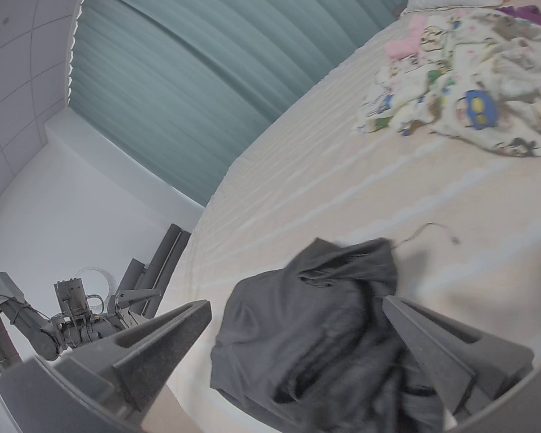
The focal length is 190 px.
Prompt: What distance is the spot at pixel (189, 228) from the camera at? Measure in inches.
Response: 98.3 inches

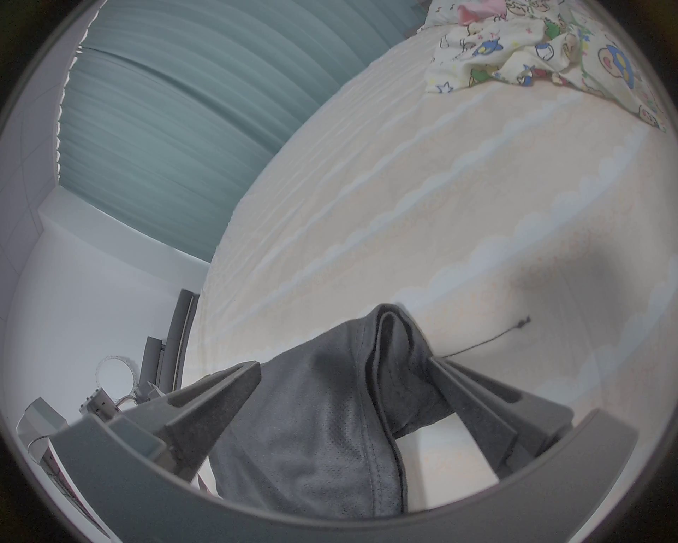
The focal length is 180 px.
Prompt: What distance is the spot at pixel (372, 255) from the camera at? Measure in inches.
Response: 5.7 inches

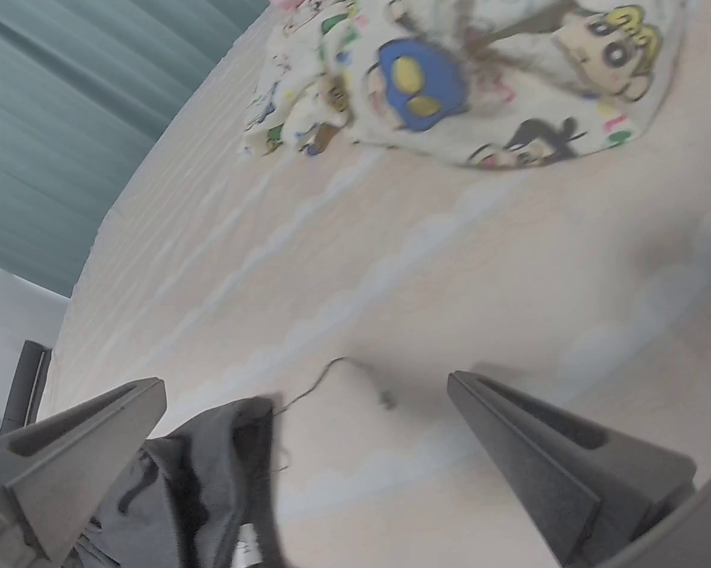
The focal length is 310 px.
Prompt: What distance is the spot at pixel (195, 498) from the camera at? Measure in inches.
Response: 5.9 inches

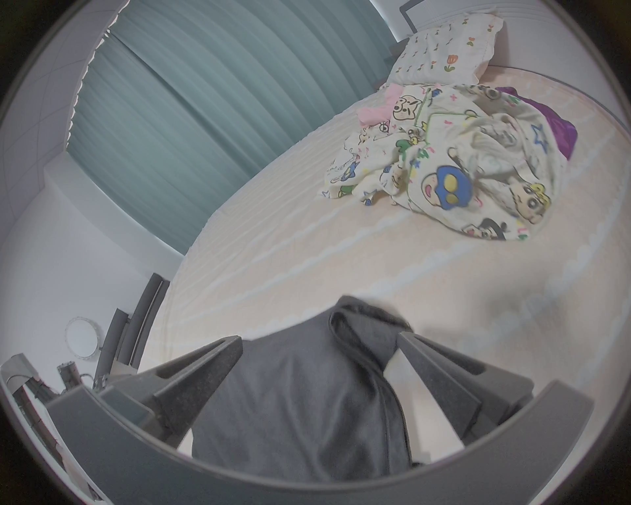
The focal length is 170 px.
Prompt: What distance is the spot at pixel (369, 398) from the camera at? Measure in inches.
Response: 3.8 inches

